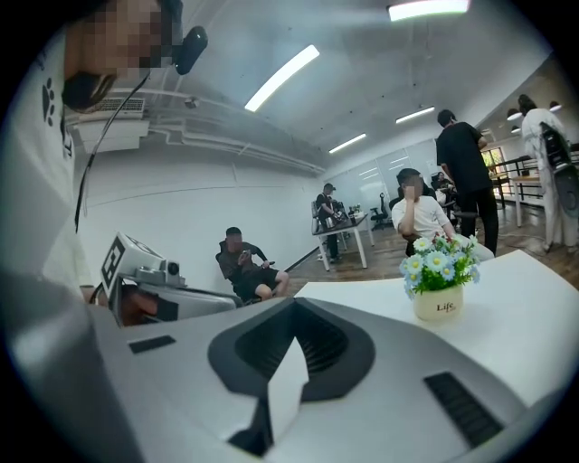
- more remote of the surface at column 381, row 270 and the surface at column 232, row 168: the surface at column 232, row 168
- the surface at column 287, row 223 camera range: 3.49 meters
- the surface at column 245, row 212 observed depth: 2.65 meters
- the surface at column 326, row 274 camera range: 2.41 meters
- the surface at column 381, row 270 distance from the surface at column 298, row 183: 3.40 meters
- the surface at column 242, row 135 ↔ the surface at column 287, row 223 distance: 2.41 meters
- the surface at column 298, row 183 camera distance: 4.20 meters
